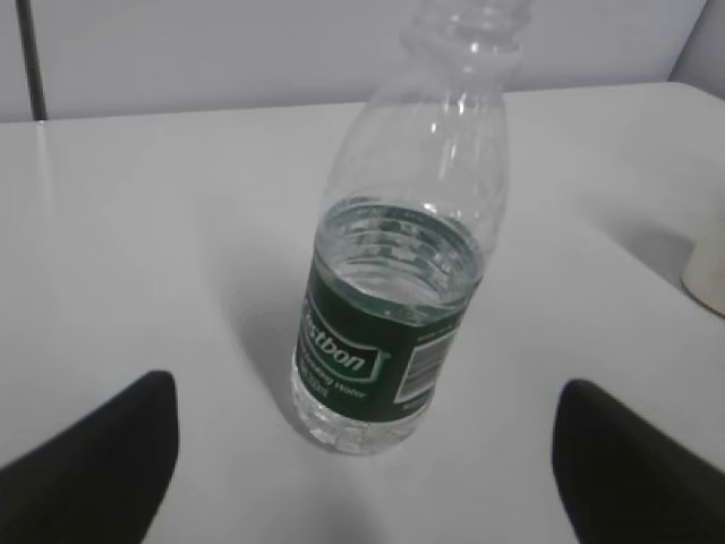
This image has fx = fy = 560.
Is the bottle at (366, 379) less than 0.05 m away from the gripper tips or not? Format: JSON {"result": false}
